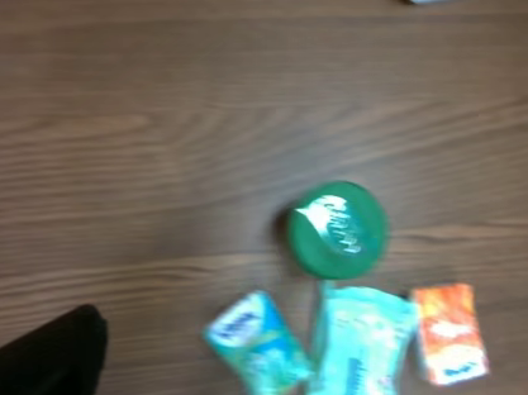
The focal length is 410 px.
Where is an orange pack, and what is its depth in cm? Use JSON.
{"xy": [452, 351], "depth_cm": 32.5}
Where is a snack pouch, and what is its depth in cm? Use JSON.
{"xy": [250, 338], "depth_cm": 29.7}
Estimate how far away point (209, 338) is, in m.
0.297
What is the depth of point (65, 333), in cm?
7.9
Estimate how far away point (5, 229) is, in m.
0.311
